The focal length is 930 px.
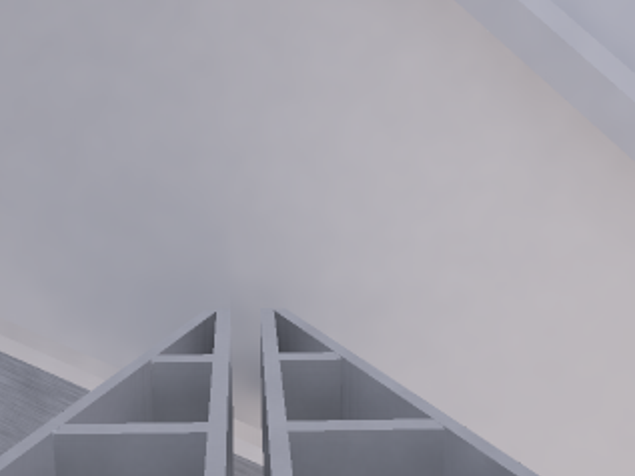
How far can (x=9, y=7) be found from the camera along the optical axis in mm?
140

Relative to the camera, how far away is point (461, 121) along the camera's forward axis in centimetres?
14.3

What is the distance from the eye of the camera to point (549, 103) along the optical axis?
0.478ft

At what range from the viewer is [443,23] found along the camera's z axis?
148 mm

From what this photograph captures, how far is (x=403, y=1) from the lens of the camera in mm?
148
